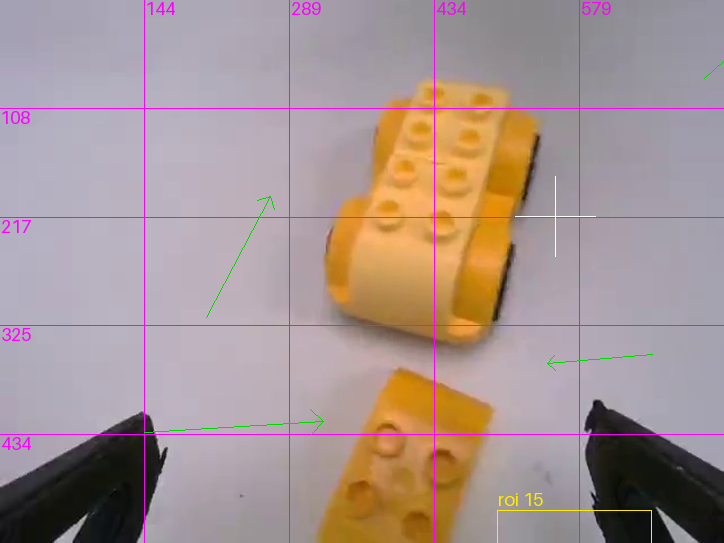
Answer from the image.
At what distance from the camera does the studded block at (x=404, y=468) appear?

Roughly 12.1 centimetres.

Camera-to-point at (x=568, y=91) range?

That's 19.9 centimetres.

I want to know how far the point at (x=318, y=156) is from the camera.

It's about 20.2 centimetres away.

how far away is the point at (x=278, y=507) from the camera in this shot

About 13.9 centimetres.

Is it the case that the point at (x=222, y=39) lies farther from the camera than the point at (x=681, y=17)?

yes

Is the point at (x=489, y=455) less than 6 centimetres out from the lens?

no

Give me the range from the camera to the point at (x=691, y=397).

That's 13.7 centimetres.

